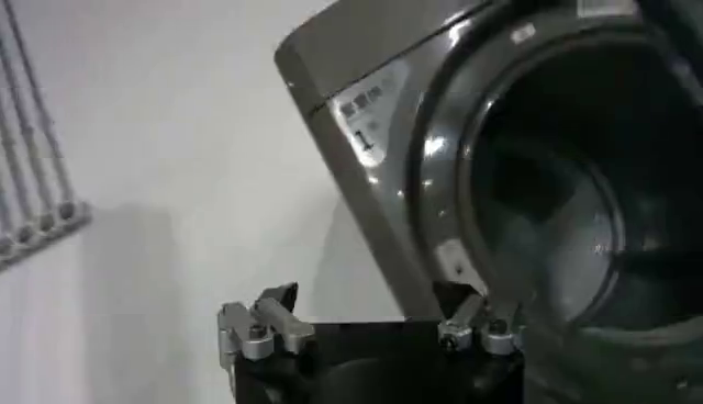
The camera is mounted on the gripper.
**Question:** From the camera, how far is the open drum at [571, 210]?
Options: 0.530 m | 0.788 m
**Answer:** 0.530 m

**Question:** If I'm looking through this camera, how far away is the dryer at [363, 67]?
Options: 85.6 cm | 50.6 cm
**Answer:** 50.6 cm

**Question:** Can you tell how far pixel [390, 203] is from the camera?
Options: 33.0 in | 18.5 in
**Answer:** 18.5 in

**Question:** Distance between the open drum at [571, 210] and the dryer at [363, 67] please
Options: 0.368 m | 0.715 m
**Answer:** 0.368 m

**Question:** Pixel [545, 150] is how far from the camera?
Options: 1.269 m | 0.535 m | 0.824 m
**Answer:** 0.535 m

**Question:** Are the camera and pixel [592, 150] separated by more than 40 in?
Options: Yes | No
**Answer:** No

